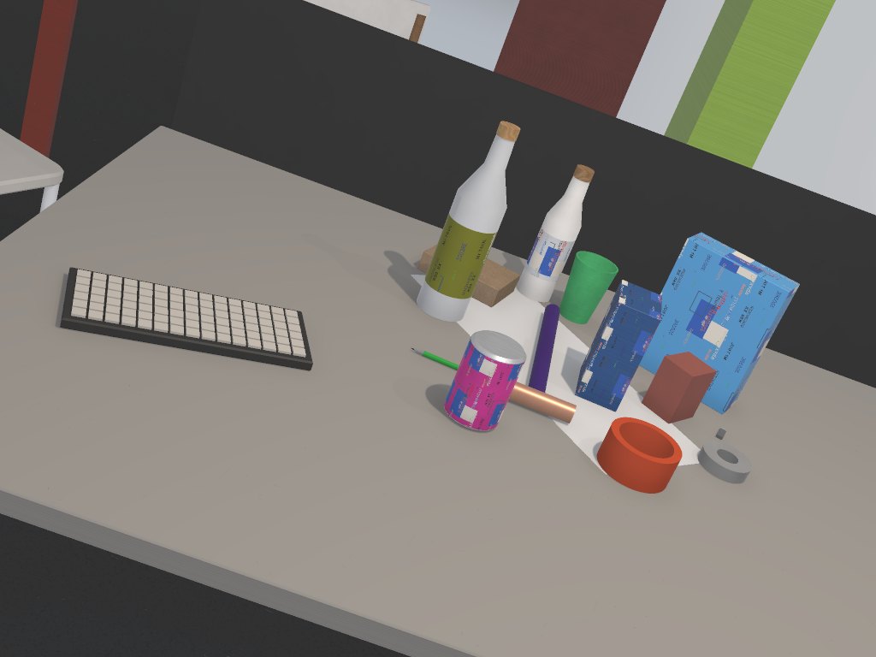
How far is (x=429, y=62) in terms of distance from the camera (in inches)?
75.43

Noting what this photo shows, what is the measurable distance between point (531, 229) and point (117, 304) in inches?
36.92

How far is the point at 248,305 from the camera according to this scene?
1401mm

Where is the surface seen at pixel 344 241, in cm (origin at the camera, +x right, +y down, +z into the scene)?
(-15.1, -14.0, 173.0)

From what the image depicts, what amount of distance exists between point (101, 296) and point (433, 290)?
0.493m

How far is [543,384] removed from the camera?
4.834 feet

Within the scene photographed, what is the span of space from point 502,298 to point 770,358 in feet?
1.740

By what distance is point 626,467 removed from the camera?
4.428ft

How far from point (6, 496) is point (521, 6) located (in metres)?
3.347

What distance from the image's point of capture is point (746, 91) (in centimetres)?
398.6

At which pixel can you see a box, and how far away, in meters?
(719, 315), 1.610 meters

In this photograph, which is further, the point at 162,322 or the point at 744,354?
the point at 744,354

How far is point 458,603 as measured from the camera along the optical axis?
3.463ft

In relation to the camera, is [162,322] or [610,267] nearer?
[162,322]

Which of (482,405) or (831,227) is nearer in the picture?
(482,405)

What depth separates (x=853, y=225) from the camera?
6.415 feet

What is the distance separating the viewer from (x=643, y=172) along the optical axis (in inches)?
77.04

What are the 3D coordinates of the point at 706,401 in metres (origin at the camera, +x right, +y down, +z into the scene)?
(0.412, 0.112, 1.650)
